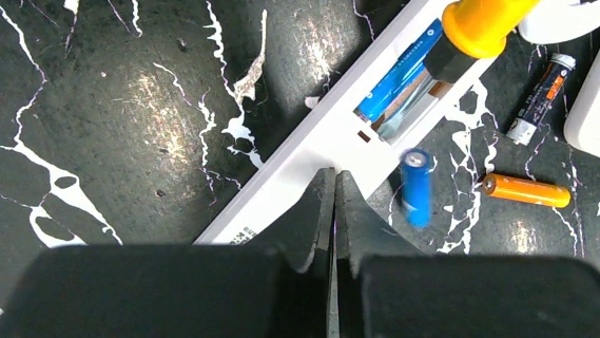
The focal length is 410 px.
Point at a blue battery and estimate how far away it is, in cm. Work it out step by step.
Pixel: (415, 164)
Edge pixels: (403, 188), (430, 188)
Size in pixels = 430 - 403 = 27 px
True size ≈ 1.1 cm
Distance from the camera = focal length · true size / size in pixels = 410 · 1.1 / 27 = 16.7 cm
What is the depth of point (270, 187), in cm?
14.9
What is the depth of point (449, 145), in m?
0.18
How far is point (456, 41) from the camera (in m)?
0.11
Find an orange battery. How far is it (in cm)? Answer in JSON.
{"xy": [502, 187], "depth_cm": 18.6}
